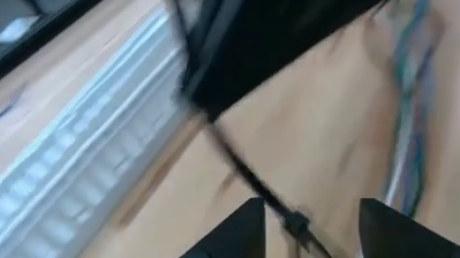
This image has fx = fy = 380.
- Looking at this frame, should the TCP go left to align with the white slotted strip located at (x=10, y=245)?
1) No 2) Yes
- 2
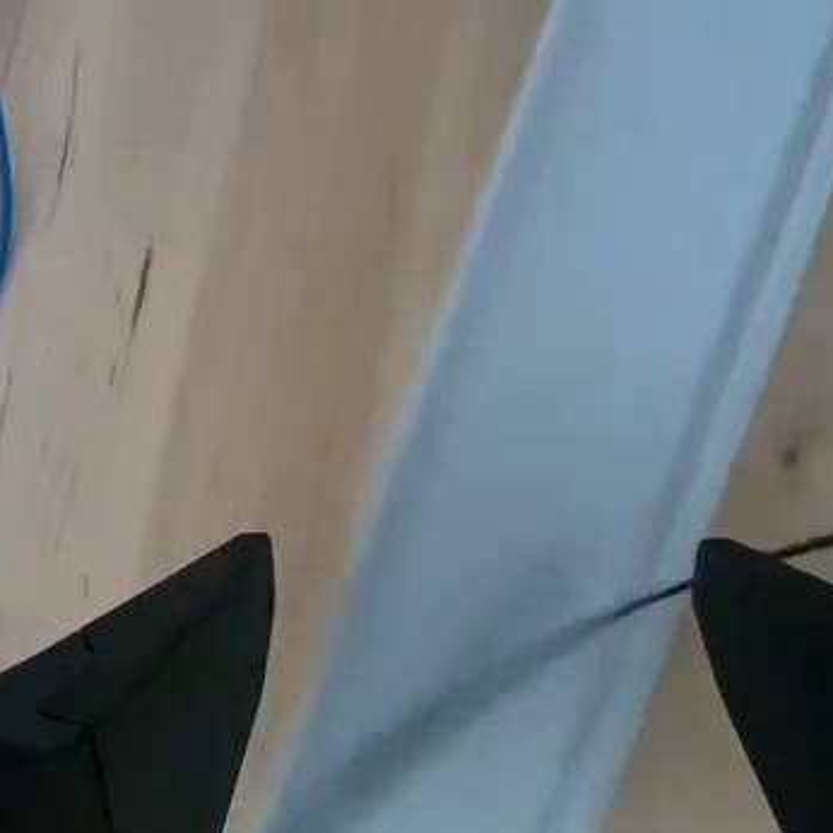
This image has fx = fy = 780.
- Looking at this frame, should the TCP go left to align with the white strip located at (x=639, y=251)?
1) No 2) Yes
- 1
